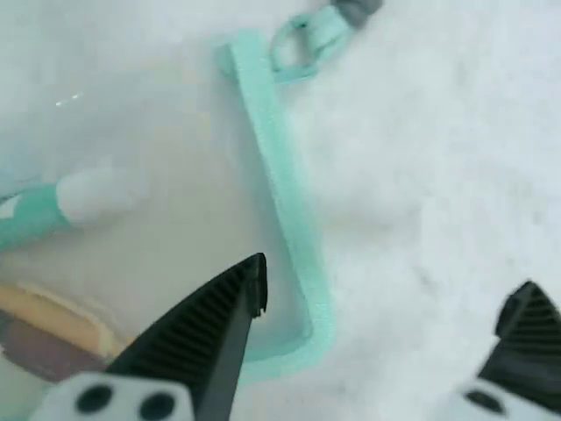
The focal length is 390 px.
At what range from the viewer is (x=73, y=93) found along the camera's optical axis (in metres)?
0.16

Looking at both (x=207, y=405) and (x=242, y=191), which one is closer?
(x=207, y=405)

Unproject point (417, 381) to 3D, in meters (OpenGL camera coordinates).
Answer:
(0.053, -0.071, -0.165)

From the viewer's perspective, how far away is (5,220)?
16.3cm

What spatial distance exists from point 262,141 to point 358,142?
0.123 feet

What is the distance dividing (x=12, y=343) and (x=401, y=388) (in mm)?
173

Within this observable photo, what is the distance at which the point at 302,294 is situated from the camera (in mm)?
164

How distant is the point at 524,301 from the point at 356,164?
7.5cm

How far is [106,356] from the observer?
0.574 ft

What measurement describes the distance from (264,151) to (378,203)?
50 mm

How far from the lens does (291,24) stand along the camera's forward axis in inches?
5.87

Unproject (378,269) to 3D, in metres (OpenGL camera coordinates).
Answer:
(0.036, -0.024, -0.160)

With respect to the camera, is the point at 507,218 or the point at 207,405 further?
the point at 507,218

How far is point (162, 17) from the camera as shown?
15.3 centimetres

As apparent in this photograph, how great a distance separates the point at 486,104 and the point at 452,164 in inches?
0.96

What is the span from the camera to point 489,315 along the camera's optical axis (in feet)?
0.52

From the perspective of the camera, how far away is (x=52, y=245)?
0.17 meters

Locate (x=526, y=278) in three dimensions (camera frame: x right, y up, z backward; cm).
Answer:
(9.2, -2.6, -15.5)

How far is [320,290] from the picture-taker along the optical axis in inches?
6.42

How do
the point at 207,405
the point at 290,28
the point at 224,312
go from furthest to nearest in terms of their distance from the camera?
the point at 290,28 > the point at 224,312 > the point at 207,405

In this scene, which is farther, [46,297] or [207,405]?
[46,297]

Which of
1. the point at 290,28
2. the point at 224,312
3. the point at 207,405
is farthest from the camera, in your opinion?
the point at 290,28
